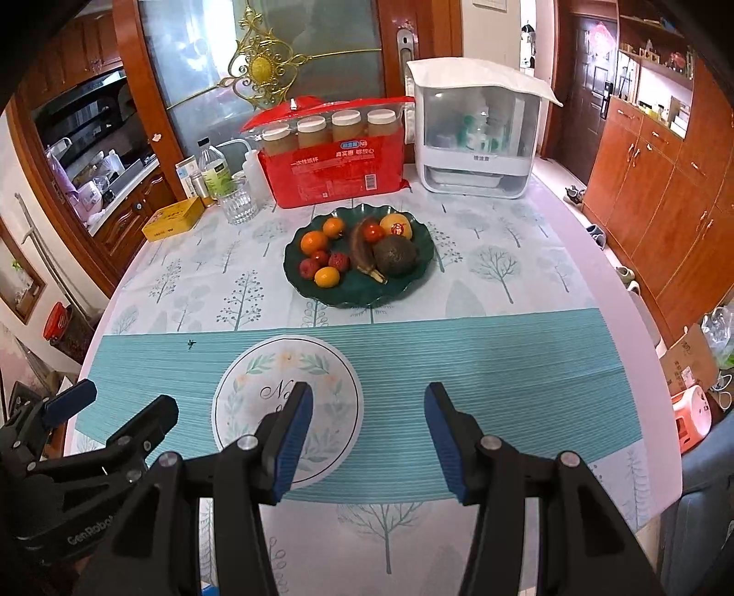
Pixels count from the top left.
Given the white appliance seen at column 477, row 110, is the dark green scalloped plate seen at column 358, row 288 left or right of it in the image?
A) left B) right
A
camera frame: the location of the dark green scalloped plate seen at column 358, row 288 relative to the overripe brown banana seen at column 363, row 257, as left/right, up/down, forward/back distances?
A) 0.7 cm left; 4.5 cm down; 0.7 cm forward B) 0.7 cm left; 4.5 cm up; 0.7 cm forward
A
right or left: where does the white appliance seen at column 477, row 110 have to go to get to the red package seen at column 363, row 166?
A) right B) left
B
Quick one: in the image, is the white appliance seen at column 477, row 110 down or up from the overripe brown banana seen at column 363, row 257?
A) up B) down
A
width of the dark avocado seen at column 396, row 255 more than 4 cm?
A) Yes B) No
A
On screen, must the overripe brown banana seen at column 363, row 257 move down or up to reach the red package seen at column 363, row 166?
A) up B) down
A
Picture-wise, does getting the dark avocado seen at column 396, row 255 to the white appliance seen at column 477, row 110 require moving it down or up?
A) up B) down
A
